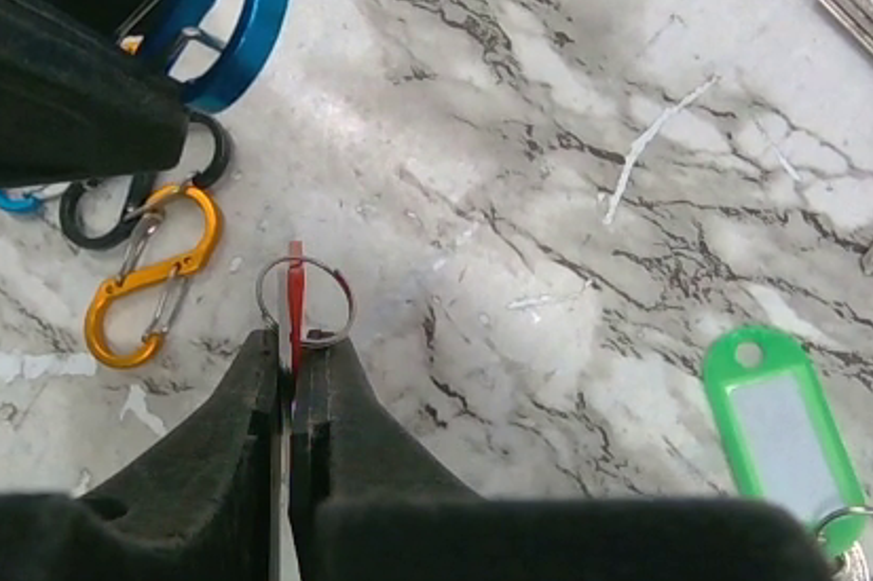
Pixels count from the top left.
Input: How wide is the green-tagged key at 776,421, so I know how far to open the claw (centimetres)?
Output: ~2.2 centimetres.
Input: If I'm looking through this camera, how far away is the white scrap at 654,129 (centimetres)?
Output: ~19.5 centimetres.
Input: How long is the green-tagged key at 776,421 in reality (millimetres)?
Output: ~42 millimetres.
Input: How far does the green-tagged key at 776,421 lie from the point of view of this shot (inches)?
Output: ~6.9 inches.
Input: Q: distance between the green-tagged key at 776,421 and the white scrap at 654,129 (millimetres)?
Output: ~70 millimetres.
